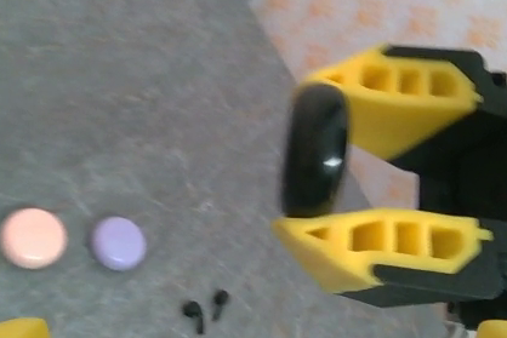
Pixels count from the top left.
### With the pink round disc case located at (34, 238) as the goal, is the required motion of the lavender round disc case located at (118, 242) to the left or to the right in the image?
left

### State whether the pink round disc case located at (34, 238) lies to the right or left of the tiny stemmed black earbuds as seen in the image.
left

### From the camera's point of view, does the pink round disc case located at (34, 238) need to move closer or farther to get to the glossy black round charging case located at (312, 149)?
closer

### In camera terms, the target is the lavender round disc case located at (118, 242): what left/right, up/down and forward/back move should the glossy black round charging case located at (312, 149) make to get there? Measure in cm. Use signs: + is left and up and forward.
[13.8, -7.4, 27.7]

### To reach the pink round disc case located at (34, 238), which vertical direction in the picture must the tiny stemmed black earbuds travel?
up

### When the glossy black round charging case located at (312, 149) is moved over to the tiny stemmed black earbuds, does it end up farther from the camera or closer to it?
farther

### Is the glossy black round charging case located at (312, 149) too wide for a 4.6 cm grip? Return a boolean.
false

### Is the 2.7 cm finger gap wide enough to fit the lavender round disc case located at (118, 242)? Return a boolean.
false

